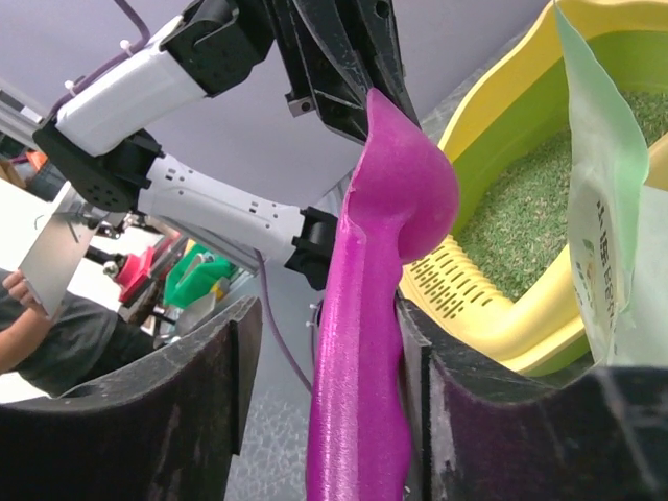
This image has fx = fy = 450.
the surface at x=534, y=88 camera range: 506 millimetres.
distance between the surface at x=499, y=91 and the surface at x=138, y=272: 1310 millimetres.
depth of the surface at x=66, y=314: 1276 millimetres.
